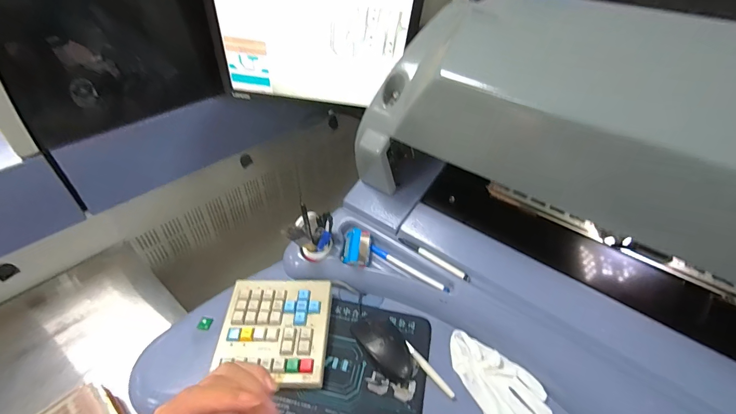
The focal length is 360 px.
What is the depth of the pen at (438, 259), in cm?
57.8
